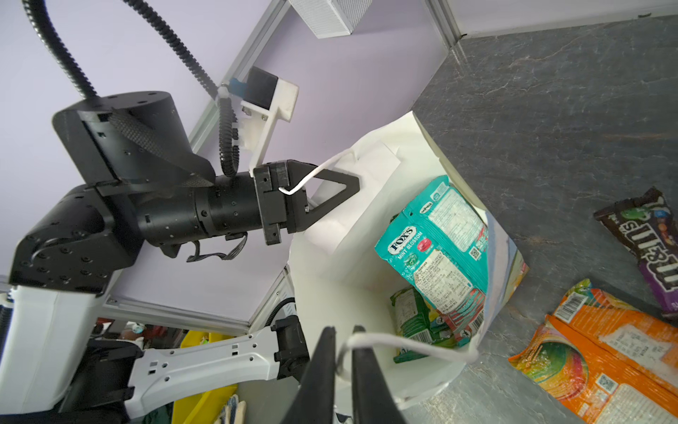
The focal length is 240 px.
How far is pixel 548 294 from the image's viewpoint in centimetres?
30.9

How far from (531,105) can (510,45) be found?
0.593ft

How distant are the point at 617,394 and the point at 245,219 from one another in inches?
14.86

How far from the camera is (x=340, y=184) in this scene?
245 millimetres

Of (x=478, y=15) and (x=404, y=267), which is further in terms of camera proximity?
(x=478, y=15)

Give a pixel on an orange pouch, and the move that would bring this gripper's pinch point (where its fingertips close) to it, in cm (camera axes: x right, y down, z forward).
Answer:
(605, 356), offset (26.3, 9.0, 14.1)

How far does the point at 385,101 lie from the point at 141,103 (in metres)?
0.596

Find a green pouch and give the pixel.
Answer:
(415, 315)

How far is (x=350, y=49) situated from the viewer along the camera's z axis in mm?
569

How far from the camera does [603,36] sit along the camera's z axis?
1.299 ft

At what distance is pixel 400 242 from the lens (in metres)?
0.253

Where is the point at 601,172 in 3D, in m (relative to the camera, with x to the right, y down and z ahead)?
(0.357, -0.042, 0.325)

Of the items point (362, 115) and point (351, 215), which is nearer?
point (351, 215)

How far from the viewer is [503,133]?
17.43 inches

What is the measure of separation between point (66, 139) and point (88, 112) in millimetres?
27

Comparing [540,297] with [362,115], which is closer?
[540,297]

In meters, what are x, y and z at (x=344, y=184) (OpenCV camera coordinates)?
(0.004, -0.021, 0.247)

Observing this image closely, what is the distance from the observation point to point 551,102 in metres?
0.408

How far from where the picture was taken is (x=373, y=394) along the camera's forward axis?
62mm

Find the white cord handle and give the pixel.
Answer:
(396, 341)
